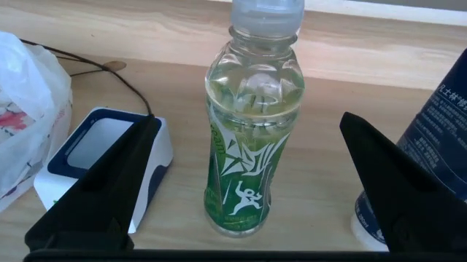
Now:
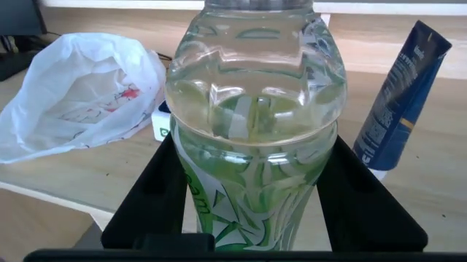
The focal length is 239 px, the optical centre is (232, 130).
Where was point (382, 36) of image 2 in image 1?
[350, 39]
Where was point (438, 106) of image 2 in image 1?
hidden
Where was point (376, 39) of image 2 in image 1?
[343, 42]
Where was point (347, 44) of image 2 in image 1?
[312, 46]
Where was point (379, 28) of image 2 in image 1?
[347, 30]
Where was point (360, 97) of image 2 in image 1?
[334, 115]
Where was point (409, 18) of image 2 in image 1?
[380, 20]
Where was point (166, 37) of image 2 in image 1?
[73, 27]
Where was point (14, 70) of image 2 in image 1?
out of view
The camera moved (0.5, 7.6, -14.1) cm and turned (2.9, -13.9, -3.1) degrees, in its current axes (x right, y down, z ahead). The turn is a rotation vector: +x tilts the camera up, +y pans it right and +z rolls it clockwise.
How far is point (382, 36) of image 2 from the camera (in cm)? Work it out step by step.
Match in image 1: (350, 39)
Lens distortion: small
Without the rotation = (350, 39) rotated by (-2.9, 13.9, 3.1) degrees = (436, 47)
Disparity in x = 436 - 382 = 54 px
Pixels from centre = 436 - 232 = 204 px
Depth = (focal length × move right - pixels from centre × move ahead) / disparity = (239 × 0.5 - 204 × (-14.1)) / 54 = (119.5 - (-2876.4)) / 54 = 2995.9 / 54 = 55.5 cm
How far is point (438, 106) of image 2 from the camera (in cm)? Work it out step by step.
Match in image 1: hidden, so can't triangulate
Depth ≈ 47.4 cm
